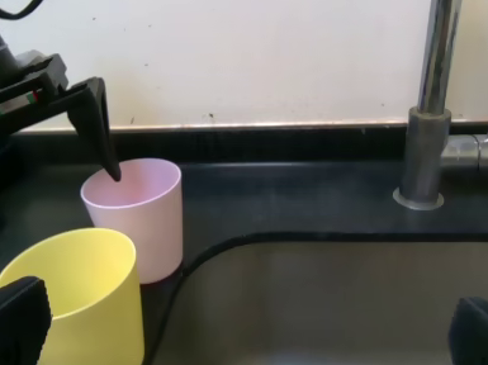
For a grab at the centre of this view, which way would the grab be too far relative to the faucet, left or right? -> Left
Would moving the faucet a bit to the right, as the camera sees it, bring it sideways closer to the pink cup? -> No
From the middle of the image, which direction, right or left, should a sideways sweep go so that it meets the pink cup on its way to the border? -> Left
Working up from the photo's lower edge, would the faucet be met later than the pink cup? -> Yes
